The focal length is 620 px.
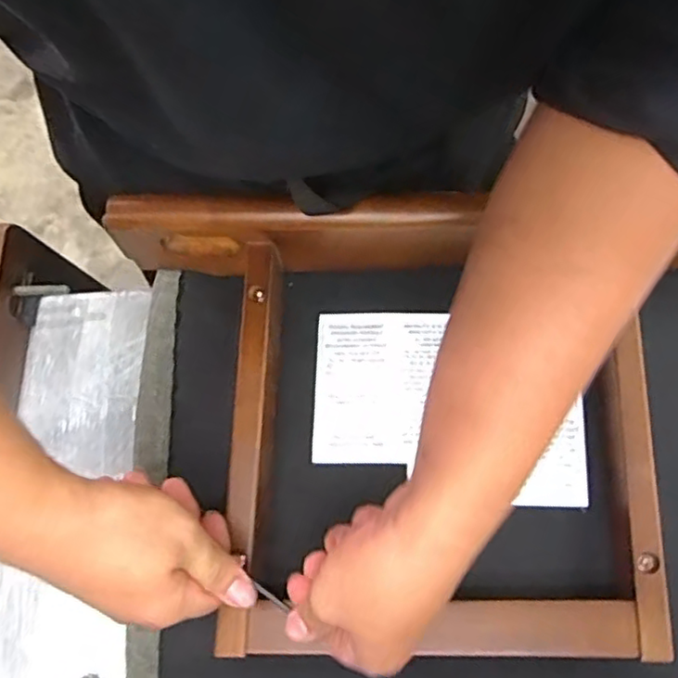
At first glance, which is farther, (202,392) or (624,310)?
(202,392)

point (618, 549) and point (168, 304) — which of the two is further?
point (168, 304)

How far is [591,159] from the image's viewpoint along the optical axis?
0.273 meters

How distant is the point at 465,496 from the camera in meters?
0.287

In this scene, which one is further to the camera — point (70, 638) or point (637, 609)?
point (70, 638)

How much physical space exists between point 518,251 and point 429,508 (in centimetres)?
12.9

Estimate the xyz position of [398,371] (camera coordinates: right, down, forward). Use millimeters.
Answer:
(49, 28, 488)

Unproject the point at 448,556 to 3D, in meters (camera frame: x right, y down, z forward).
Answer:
(0.055, 0.107, 0.293)

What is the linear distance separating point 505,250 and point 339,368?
0.746 ft

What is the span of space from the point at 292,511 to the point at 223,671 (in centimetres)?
12.9

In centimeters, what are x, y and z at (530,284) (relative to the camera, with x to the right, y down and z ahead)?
(8.9, -2.4, 28.2)

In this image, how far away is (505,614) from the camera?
37.9cm

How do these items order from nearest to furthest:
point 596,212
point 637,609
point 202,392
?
point 596,212 → point 637,609 → point 202,392

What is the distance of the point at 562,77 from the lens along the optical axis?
27.6 centimetres

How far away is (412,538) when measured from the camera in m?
0.294

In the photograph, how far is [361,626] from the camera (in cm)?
30.5

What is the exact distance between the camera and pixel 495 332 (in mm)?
287

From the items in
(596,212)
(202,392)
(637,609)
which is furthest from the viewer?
(202,392)

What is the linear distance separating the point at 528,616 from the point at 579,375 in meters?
0.185

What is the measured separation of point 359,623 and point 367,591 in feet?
0.062

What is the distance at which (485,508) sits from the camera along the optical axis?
0.289 m

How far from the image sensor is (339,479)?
45.5 centimetres

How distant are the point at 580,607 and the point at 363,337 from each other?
0.254m
